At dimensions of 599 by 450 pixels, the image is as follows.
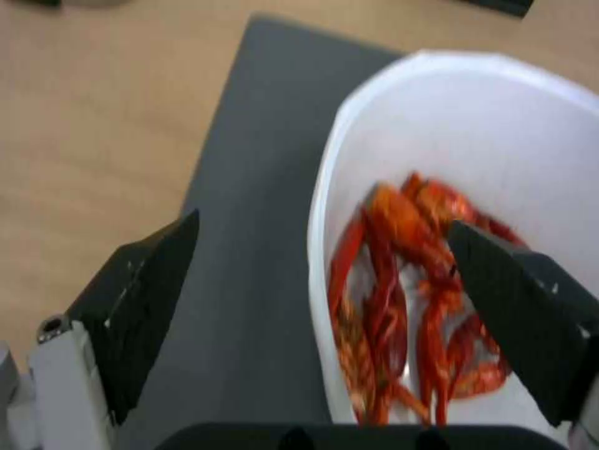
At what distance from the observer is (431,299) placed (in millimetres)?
206

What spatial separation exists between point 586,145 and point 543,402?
0.171 metres

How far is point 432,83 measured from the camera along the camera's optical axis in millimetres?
184

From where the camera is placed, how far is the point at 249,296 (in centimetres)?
20.6

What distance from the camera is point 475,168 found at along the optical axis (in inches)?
8.37

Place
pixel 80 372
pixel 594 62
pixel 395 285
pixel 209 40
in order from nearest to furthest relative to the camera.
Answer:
1. pixel 80 372
2. pixel 395 285
3. pixel 209 40
4. pixel 594 62

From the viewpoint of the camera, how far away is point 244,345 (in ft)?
0.633

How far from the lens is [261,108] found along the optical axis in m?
0.277

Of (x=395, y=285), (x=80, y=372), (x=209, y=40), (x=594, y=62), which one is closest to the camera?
(x=80, y=372)

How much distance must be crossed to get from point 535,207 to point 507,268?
6.29 inches

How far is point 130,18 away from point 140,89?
0.267ft

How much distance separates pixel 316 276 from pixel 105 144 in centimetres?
20.5

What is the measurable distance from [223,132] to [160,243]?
17.6 cm

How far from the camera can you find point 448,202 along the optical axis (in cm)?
21.8

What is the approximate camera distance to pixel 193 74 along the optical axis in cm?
28.4

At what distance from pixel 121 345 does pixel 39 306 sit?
15.8cm

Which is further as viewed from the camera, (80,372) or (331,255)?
(331,255)

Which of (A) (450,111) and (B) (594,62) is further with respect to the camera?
(B) (594,62)

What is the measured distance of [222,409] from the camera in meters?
0.177

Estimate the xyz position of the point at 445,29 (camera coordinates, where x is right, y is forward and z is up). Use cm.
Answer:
(18.7, 38.1, 18.8)

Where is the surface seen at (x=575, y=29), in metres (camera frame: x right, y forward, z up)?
(0.398, 0.430, 0.211)

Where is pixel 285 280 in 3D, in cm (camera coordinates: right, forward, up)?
(-1.0, 21.4, -2.9)
